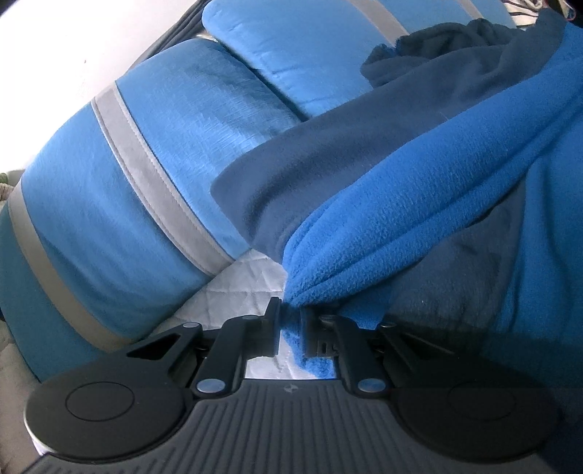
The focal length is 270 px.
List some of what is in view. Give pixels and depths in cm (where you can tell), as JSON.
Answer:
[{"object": "blue cushion", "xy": [120, 204], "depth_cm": 26.4}, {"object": "fleece", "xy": [383, 226]}, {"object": "white quilted cover", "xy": [233, 287], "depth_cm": 29.4}]

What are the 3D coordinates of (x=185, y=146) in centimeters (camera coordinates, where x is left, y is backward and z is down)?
(12.1, -27.4, -10.9)

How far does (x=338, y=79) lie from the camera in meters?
0.292

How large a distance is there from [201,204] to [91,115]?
0.212 m

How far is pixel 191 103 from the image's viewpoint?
0.894 ft

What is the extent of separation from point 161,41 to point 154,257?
38.7 centimetres

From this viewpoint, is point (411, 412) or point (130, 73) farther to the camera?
point (130, 73)

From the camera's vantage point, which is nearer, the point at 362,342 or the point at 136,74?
the point at 362,342

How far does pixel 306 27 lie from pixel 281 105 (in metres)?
0.123

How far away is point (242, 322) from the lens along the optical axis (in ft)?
0.323

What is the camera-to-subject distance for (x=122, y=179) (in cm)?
26.3

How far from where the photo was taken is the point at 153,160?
26.9 centimetres

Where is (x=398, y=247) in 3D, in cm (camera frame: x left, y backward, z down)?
(-4.6, -11.1, 0.2)

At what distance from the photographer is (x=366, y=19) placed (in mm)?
268

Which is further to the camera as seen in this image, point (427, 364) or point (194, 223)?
point (194, 223)

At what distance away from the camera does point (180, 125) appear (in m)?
0.271

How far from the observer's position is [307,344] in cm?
10.2

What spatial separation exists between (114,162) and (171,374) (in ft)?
0.970
